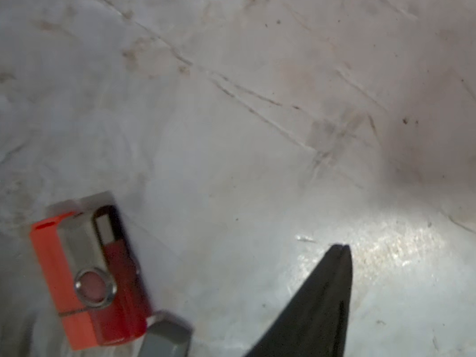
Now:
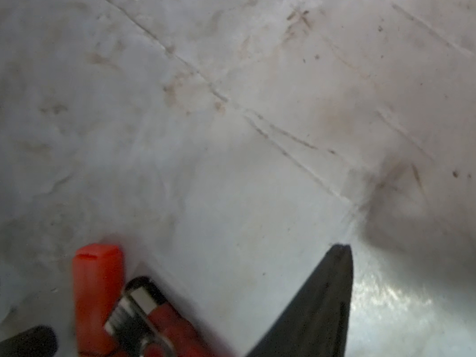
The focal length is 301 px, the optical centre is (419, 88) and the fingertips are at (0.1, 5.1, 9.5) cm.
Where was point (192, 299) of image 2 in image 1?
[167, 249]
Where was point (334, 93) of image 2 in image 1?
[296, 54]
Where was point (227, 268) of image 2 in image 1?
[201, 218]
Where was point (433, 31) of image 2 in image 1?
out of view
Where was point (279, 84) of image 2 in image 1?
[243, 48]
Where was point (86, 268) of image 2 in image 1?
[50, 235]
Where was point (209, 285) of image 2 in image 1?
[183, 235]
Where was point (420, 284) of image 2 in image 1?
[376, 215]
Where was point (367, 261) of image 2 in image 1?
[330, 200]
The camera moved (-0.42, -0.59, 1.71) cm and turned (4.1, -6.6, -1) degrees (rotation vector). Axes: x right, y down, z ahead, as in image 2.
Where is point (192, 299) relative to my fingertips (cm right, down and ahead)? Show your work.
Match in image 1: (167, 249)
Lens distortion: small
Corrected for the turn = (167, 249) rotated by (-4.1, 6.6, 1) degrees = (210, 258)
Parallax in y = 258 - 299 = -41 px
Pixels from centre = 258 - 88 = 170 px
Depth = (focal length * move down - pixels from centre * move ahead) / parallax = (301 * (-0.59) - 170 * 1.71) / (-41) = (-177.59 - 290.7) / (-41) = -468.29 / (-41) = 11.4 cm
Right of the camera ~ -8.6 cm
Down from the camera ~ 7.5 cm
Offset = (right, down, depth) - fingertips = (-8.6, 7.5, 11.4) - (0.1, 5.1, 9.5) = (-8.7, 2.4, 1.9) cm
Is that point where the fingertips would close? no
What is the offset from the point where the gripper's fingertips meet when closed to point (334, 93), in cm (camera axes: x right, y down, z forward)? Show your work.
Match in image 1: (296, 54)
Lens distortion: small, but non-square pixels can throw off triangulation
Depth by eye ~ 10.6 cm
Right of the camera = (x - centre x) * depth / focal length = (334 - 419) * 10.6 / 301 = -3.0 cm
Down from the camera = (y - centre y) * depth / focal length = (93 - 88) * 10.6 / 301 = 0.2 cm
Offset = (right, down, depth) - fingertips = (-3.0, 0.2, 10.6) - (0.1, 5.1, 9.5) = (-3.1, -4.9, 1.1) cm
Is that point where the fingertips would close? no
